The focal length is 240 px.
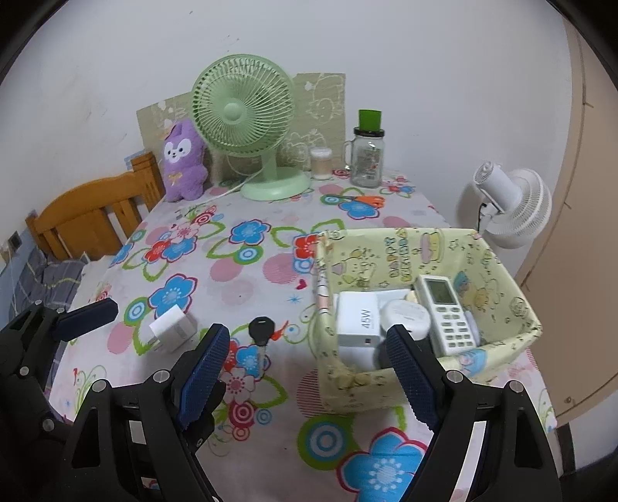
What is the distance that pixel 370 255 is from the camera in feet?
0.814

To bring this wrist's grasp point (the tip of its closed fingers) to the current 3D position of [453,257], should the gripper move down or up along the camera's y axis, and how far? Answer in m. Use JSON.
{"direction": "up", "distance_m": 0.045}

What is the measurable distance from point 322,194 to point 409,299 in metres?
0.334

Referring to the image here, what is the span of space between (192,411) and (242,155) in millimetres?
472

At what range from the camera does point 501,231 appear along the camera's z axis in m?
0.533

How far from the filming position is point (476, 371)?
0.405ft

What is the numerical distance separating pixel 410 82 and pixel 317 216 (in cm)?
48.2

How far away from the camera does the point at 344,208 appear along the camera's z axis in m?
0.465

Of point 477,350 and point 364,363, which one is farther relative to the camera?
point 364,363

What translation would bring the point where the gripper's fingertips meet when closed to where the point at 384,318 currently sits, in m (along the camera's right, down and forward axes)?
(0.075, 0.017, 0.092)

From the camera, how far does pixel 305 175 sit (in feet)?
1.832

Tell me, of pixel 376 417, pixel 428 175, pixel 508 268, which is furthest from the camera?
pixel 508 268

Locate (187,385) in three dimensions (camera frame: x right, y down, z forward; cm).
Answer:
(-4.1, 4.2, 6.7)

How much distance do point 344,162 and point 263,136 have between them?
1.019 ft

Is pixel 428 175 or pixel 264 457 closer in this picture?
pixel 264 457

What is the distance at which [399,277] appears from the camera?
267 millimetres

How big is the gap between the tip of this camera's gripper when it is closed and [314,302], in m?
0.166

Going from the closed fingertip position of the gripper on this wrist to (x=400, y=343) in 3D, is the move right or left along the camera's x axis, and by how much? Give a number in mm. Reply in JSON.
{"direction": "right", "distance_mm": 38}

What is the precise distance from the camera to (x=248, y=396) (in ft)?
0.678

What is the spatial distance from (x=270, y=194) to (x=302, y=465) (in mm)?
490

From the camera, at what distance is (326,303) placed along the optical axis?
0.555 feet

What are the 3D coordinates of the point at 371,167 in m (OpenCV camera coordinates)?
(0.147, -0.222, 0.496)

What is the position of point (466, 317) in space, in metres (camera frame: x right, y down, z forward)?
(0.173, 0.058, 0.213)

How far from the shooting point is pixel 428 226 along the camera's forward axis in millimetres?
407

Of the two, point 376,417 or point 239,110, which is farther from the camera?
point 239,110

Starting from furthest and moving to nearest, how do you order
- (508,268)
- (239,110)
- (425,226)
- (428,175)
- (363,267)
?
(508,268) > (428,175) > (425,226) > (239,110) > (363,267)

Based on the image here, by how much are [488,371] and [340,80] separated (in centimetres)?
65.4
